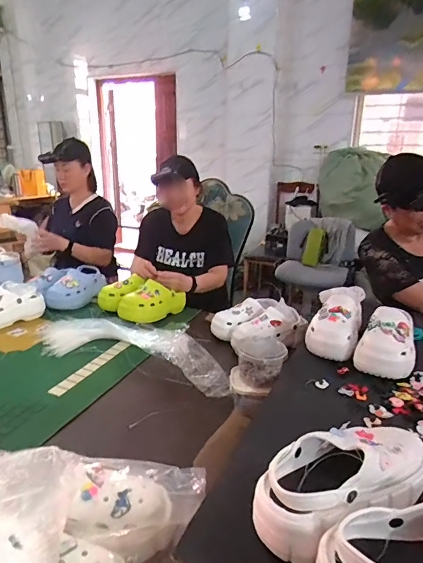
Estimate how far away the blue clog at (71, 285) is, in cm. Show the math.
Endpoints: (51, 309), (95, 267)
Actual size ~ 22.2 cm
Size in pixels = sqrt((95 - 51)**2 + (309 - 267)**2) = 61 px
Focal length ~ 390 px
Distance = focal length * actual size / size in pixels = 390 * 22.2 / 61 = 141.9 cm
